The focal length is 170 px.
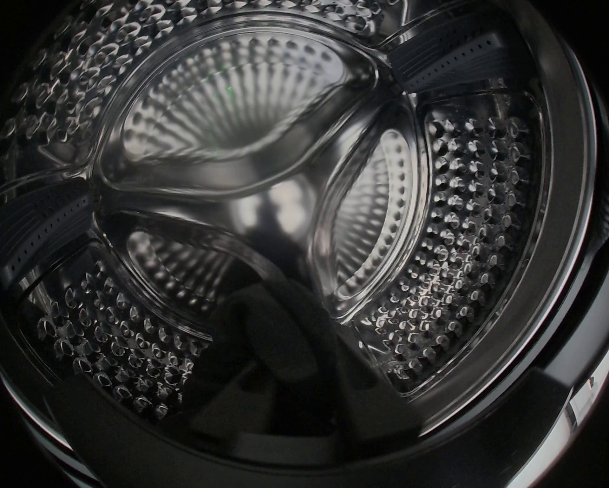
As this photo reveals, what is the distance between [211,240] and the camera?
164 millimetres

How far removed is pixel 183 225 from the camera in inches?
6.36

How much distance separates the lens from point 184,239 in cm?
16.7

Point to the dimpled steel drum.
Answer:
[444,223]
